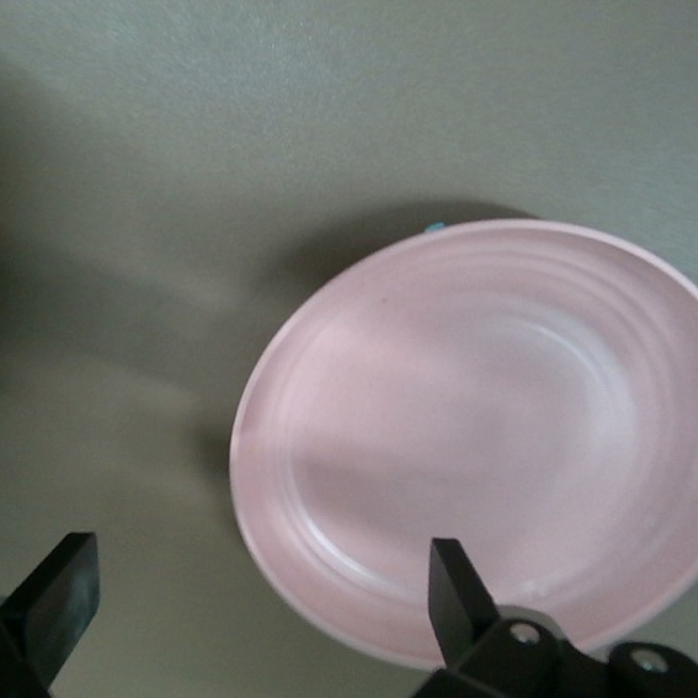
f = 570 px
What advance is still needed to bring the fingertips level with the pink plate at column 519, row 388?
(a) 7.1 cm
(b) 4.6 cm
a
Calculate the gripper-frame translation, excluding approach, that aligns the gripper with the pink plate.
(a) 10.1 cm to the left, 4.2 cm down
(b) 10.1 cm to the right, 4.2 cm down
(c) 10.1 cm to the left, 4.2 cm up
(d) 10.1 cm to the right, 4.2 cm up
d
